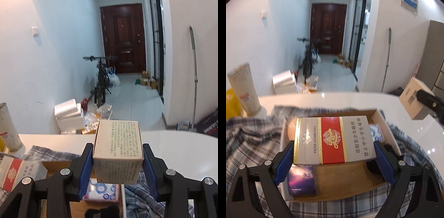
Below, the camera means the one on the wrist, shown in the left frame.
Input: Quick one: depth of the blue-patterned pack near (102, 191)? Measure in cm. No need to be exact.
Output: 22 cm
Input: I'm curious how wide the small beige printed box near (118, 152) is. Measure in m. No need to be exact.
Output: 0.04 m
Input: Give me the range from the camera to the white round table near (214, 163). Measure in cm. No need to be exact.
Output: 27 cm
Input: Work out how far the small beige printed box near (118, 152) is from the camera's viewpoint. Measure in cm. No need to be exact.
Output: 11 cm
